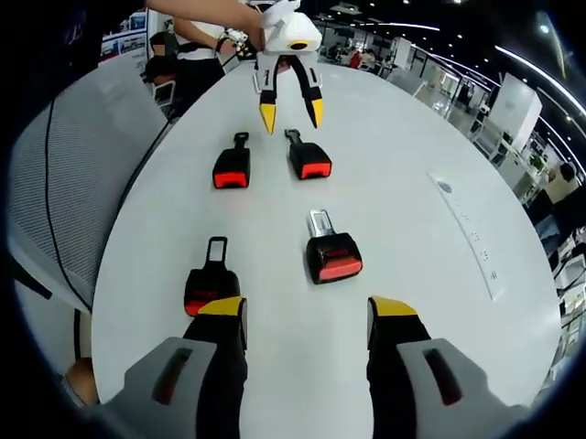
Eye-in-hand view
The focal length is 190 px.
How far from the camera would you say the surface at x=339, y=299 is?
A. 37.5 cm
B. 18.1 cm
Answer: B
The surface at x=197, y=232 — depth?
A. 95.6 cm
B. 20.9 cm
C. 44.7 cm
D. 204.3 cm
Answer: B
Determine the distance from the surface at x=339, y=299 to the surface at x=145, y=133.
A. 103.8 cm
B. 9.8 cm
C. 47.3 cm
D. 21.6 cm
Answer: C
Camera distance of the surface at x=391, y=268?
A. 20.8 cm
B. 37.9 cm
Answer: A
Need depth of the surface at x=271, y=235 from the camera.
A. 14.9 cm
B. 10.2 cm
C. 21.9 cm
D. 6.9 cm
Answer: C
How far away does the surface at x=462, y=205 sit from the point where this was shot?
A. 48.1 cm
B. 118.2 cm
C. 30.7 cm
D. 75.4 cm
Answer: C
The surface at x=145, y=133: more than 16 cm from the lens or not?
A. No
B. Yes
Answer: B
what depth is the surface at x=284, y=314 at
A. 3.6 cm
B. 35.7 cm
C. 7.8 cm
D. 16.7 cm
Answer: D
